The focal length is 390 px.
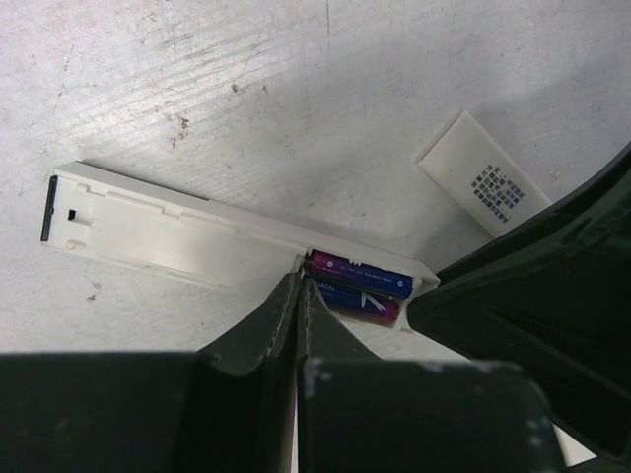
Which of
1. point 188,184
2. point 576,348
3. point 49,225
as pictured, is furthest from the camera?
point 188,184

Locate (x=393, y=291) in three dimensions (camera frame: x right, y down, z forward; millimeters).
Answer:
(32, 20, 157)

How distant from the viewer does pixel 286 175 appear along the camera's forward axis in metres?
0.159

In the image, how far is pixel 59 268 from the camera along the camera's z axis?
0.522 feet

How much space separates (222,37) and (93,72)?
48mm

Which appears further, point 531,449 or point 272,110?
point 272,110

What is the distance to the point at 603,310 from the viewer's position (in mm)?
101

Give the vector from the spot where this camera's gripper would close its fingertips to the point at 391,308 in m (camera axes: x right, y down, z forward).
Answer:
(0.038, 0.011, 0.012)

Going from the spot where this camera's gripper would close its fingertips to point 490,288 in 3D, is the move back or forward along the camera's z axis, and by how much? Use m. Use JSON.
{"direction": "back", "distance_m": 0.026}

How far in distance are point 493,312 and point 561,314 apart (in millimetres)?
21

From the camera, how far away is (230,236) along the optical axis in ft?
0.460

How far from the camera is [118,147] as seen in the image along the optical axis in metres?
0.147

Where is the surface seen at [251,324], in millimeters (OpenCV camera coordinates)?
(-15, 21, 96)

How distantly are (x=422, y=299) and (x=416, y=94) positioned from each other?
0.082 m

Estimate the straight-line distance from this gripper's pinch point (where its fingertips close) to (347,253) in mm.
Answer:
22

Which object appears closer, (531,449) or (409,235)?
(531,449)

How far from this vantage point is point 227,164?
155mm

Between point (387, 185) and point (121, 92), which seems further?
point (387, 185)

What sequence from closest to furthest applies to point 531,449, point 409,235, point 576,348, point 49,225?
point 531,449
point 576,348
point 49,225
point 409,235

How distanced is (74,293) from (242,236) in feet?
0.271

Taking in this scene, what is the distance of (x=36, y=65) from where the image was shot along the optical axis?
0.135 meters

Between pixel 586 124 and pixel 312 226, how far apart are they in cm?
12.9

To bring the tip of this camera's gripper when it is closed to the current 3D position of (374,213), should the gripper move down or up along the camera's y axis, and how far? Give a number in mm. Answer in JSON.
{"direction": "up", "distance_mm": 29}

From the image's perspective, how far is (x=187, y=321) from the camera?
175 mm

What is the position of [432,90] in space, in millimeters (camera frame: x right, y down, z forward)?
(48, -61, 156)

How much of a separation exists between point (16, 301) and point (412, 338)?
180 mm

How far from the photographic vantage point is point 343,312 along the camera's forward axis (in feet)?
0.526
